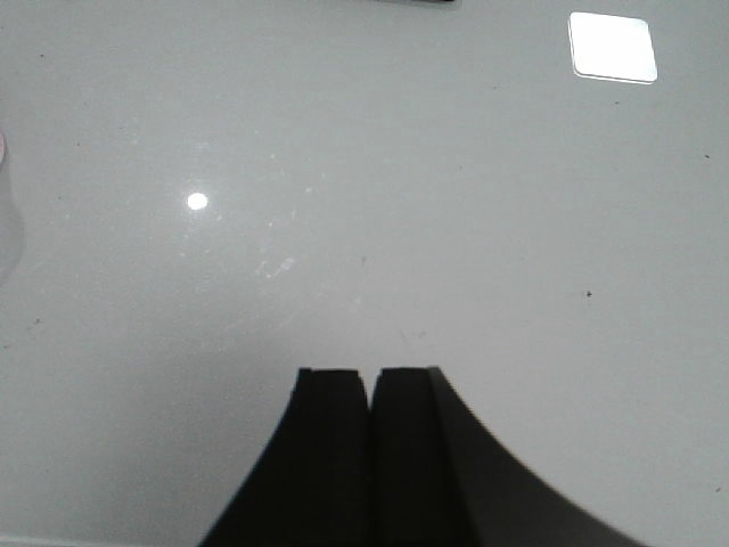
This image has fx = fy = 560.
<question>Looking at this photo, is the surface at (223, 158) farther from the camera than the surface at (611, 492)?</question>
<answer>Yep.</answer>
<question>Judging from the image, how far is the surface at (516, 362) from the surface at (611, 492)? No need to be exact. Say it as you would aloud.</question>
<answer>Nine centimetres.</answer>
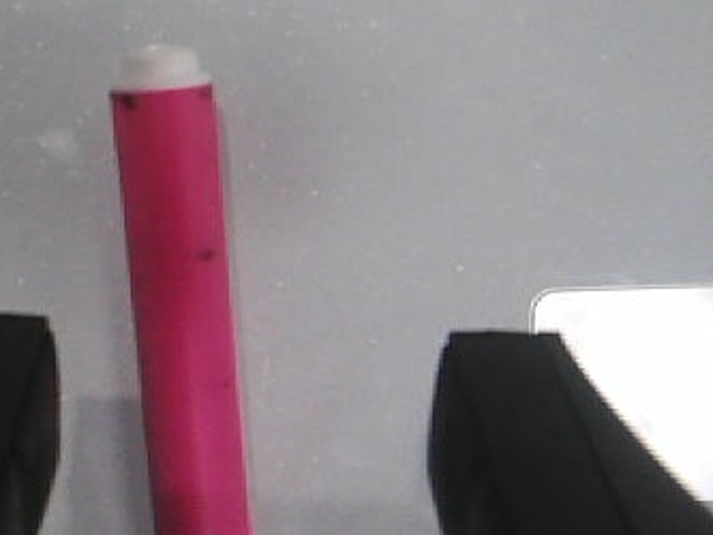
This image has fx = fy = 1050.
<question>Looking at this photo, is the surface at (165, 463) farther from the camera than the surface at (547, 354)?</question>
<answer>Yep.</answer>
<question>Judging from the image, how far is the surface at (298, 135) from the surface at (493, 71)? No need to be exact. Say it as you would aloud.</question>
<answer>Three centimetres.</answer>
